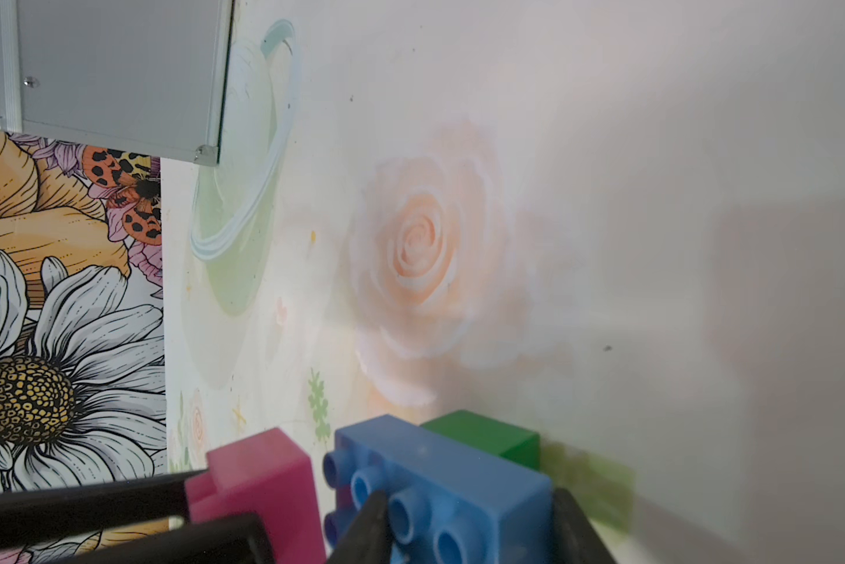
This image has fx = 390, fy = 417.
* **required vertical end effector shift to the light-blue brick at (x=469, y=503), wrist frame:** Up 0.7 cm.
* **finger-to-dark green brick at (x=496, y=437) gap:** 2.4 cm.
